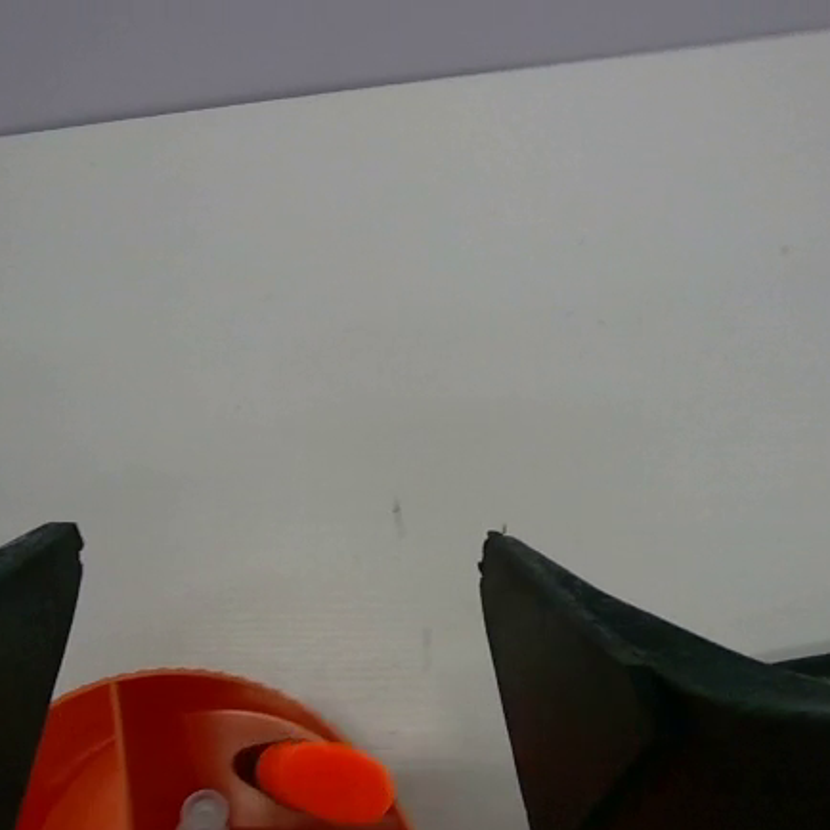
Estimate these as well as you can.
Say how far the tool tip is from the round orange tub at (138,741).
=> About 9.0 cm.
